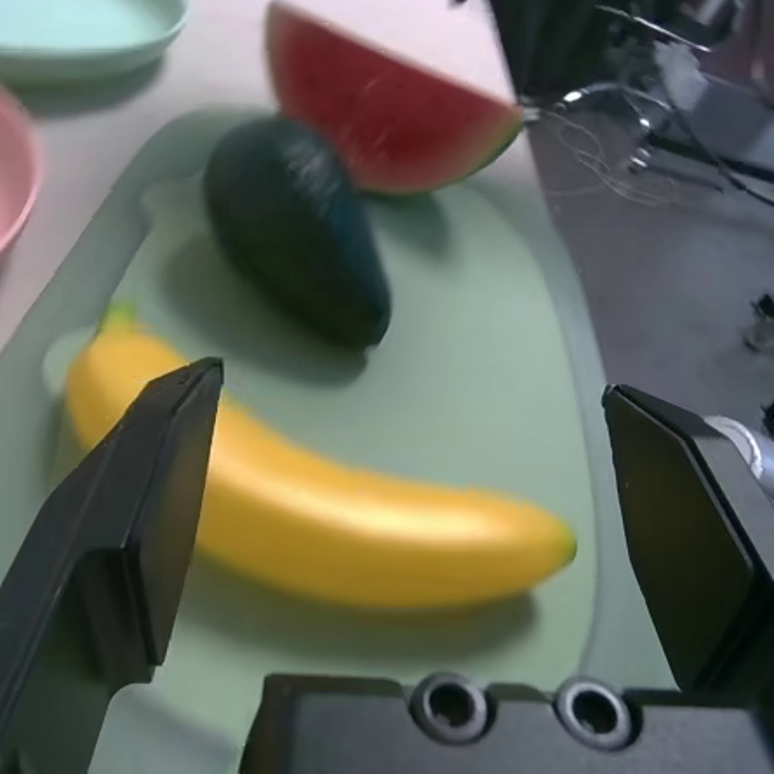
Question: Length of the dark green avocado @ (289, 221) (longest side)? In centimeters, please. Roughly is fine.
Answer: 9 cm

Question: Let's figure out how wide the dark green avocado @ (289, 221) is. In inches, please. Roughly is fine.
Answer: 2 in

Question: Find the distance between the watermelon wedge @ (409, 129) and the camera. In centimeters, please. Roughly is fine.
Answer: 32 cm

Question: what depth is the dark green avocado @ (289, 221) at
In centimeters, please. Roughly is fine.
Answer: 24 cm

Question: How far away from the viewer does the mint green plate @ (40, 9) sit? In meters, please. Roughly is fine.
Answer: 0.38 m

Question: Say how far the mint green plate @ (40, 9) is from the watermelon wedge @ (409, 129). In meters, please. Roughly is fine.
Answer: 0.23 m

